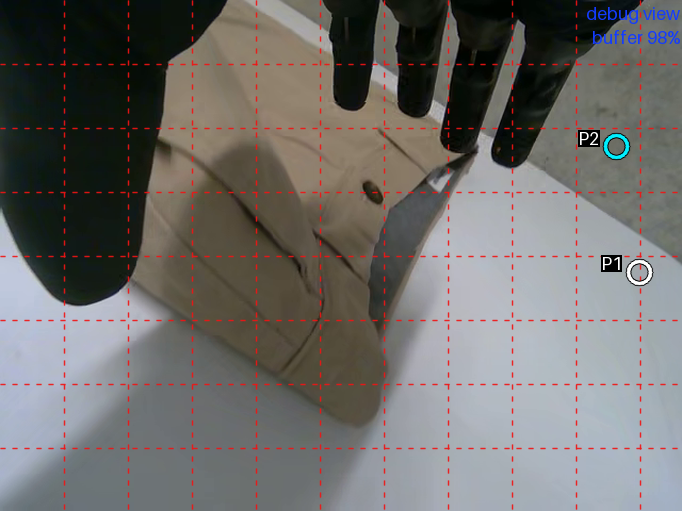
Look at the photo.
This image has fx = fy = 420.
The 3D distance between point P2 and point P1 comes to 181 mm.
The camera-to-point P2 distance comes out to 580 mm.
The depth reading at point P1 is 527 mm.
